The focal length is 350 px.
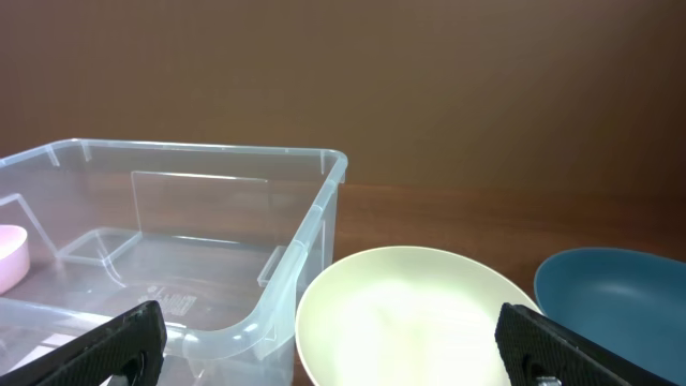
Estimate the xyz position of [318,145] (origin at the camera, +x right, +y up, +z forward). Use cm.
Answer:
(-3.7, 8.3, 62.1)

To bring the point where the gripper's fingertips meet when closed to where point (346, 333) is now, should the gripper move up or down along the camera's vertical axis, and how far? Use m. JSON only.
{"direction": "down", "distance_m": 0.097}

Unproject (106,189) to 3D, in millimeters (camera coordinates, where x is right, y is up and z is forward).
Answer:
(-312, 3, 462)

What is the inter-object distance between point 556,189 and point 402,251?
1.249 ft

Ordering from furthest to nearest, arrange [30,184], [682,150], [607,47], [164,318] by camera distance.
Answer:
1. [682,150]
2. [607,47]
3. [30,184]
4. [164,318]

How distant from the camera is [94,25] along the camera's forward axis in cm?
58.8

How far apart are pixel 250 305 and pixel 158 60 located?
47.7 cm

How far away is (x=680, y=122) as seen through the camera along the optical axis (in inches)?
20.42

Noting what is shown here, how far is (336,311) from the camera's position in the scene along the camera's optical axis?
32.9cm

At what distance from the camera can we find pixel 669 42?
1.575ft

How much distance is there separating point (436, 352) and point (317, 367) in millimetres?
108

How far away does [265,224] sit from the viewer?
437 mm

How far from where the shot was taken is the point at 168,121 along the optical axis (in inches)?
25.52

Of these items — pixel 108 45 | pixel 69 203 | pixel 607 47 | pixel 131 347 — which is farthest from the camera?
pixel 108 45

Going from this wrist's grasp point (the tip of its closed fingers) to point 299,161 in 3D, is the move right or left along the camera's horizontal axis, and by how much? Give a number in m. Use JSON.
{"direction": "left", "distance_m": 0.045}

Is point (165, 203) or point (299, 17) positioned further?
point (299, 17)

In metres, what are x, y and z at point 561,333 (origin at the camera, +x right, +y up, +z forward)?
(0.047, -0.030, 0.073)

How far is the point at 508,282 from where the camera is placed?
0.316 meters

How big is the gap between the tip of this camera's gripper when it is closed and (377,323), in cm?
26.1

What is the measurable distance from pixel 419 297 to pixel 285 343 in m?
0.162

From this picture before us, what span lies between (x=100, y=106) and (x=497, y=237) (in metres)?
0.731

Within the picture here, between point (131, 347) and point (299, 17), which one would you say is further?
point (299, 17)

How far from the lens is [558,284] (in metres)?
0.339

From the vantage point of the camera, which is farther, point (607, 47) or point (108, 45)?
point (108, 45)

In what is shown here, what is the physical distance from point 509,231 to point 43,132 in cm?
88.6

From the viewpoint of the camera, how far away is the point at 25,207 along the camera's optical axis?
1.292 feet

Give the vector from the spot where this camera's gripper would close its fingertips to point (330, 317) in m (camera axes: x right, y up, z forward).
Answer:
(-0.008, -0.082, 0.227)
